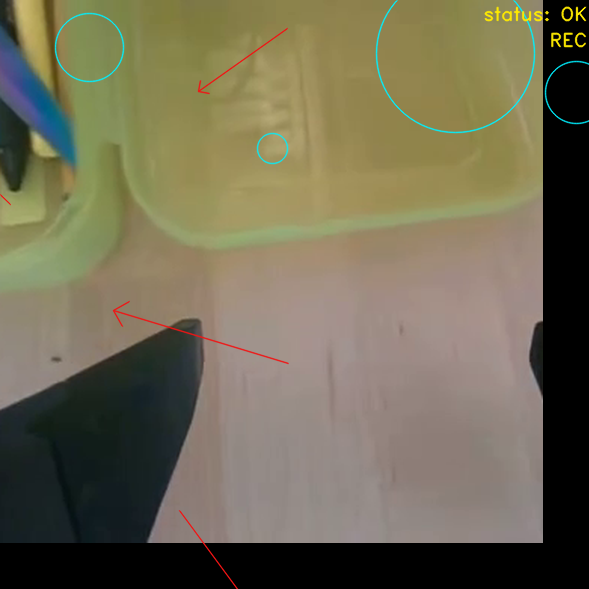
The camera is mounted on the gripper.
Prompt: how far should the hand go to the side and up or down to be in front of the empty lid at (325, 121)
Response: 10mm left, 44mm up

